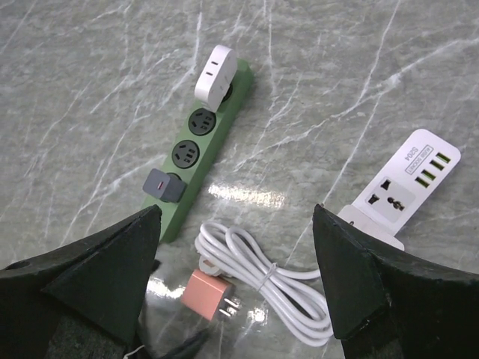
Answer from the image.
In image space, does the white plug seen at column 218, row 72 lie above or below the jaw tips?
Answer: Above
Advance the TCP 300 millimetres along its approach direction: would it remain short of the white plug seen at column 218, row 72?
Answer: No
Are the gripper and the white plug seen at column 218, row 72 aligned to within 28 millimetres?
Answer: No
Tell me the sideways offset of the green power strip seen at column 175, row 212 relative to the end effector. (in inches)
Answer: Left by 3.1 inches
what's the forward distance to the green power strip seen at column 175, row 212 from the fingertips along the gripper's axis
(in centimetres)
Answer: Around 10.9 centimetres
